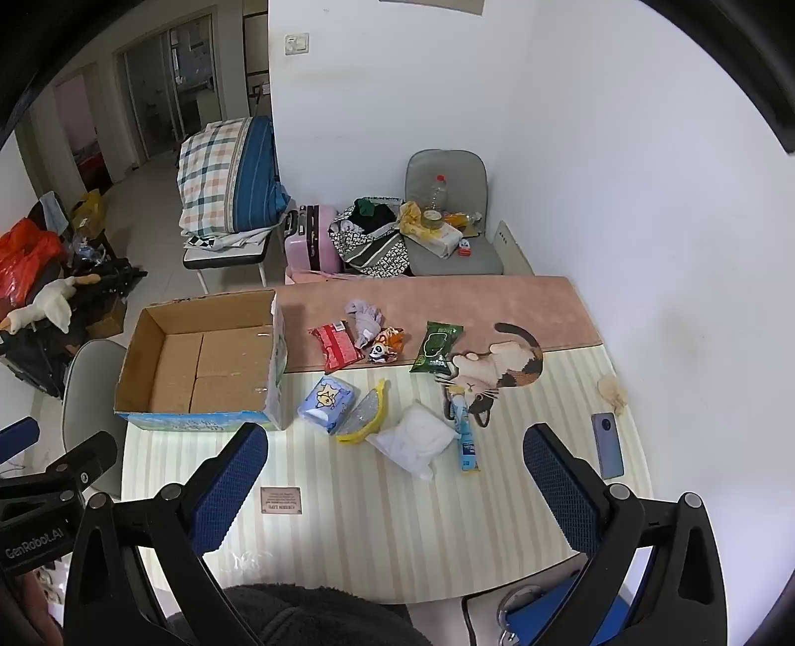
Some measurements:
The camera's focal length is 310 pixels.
Assuming grippers parked at each side edge of the image and the closer one picks things up, will the right gripper pick up the cardboard box seen at <205, 362>? no
If a crop mistakenly cut the part of the cardboard box seen at <205, 362> out of the photo, which half was kept, left or right? right
